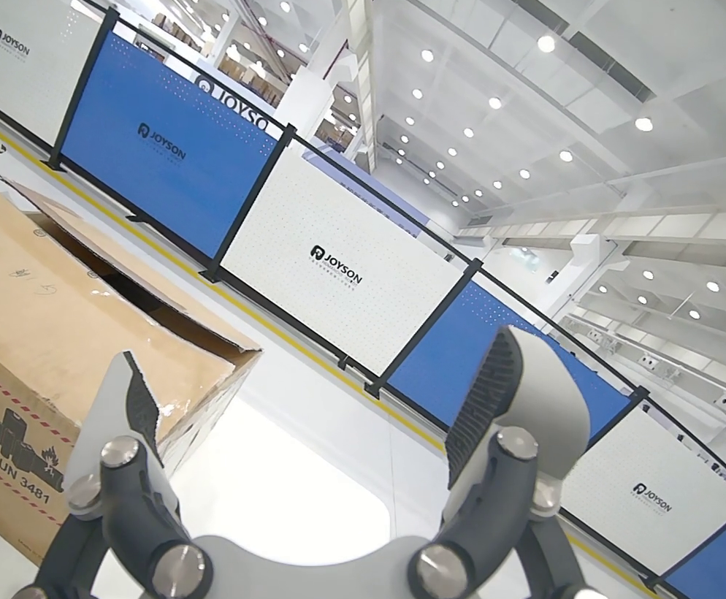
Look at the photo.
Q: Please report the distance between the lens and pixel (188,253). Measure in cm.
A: 248.5
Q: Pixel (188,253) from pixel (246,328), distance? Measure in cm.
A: 84.1
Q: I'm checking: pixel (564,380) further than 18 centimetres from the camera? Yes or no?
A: No.
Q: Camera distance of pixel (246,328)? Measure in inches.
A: 83.7
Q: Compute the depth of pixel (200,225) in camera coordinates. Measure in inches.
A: 96.3
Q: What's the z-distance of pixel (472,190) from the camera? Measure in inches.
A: 322.5
